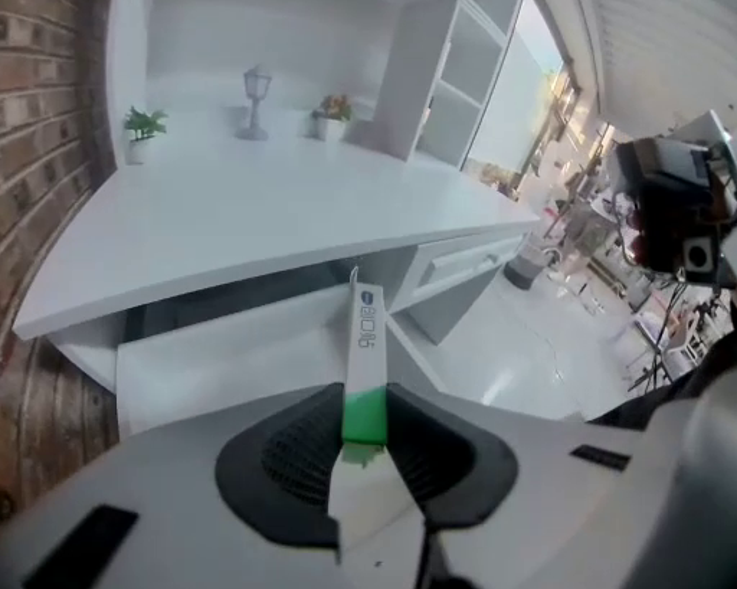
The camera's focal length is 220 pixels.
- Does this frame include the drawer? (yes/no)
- Yes.
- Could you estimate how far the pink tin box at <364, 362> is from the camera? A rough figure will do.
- No pink tin box visible.
